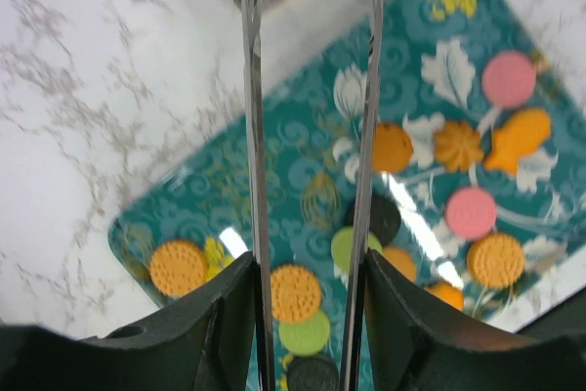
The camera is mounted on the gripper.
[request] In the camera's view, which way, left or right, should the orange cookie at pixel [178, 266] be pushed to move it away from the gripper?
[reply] left
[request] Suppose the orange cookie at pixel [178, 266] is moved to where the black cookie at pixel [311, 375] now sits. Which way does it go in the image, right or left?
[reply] right
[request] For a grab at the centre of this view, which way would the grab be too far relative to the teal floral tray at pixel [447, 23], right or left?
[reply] left
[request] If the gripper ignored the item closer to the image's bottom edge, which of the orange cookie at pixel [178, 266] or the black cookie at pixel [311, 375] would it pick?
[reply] the orange cookie
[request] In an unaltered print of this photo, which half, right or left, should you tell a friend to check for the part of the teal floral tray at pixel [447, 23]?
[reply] right
